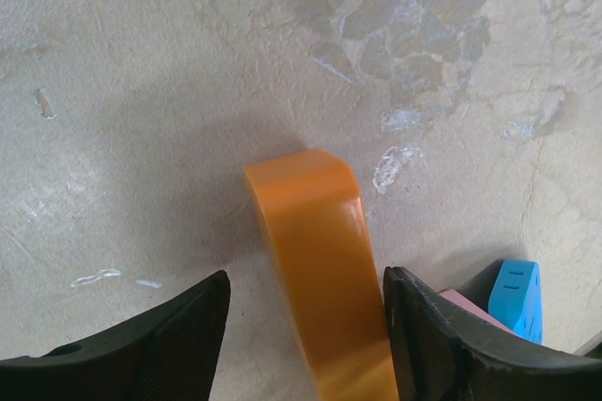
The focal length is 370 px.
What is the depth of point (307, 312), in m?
0.123
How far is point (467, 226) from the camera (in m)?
0.201
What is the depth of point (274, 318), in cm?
17.4
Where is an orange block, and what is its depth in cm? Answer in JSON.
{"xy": [304, 190], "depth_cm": 11.4}
